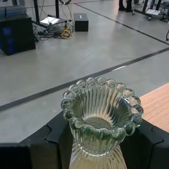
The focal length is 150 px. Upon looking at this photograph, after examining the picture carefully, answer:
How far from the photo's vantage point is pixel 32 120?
4.434 ft

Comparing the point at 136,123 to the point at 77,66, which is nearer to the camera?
the point at 136,123

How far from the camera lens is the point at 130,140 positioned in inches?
3.08

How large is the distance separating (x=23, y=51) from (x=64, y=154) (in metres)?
2.471

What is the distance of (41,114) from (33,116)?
8.1 cm

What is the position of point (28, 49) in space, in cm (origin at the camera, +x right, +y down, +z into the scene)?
(-86.9, -54.0, 233.1)

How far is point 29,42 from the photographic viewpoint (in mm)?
2283

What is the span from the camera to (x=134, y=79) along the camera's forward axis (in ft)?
6.254

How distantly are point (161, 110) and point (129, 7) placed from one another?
4.477 metres

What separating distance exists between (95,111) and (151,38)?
321.9cm

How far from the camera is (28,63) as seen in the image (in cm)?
207.8

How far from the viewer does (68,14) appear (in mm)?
3412

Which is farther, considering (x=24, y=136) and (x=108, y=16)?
(x=108, y=16)

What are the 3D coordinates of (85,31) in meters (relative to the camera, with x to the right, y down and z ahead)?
(0.011, -1.052, 3.040)

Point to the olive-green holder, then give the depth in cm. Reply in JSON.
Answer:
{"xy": [101, 117], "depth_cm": 9.0}

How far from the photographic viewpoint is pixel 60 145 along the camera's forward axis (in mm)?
63

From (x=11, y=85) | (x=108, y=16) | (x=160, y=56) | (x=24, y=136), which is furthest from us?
(x=108, y=16)

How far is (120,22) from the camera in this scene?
355.6 centimetres
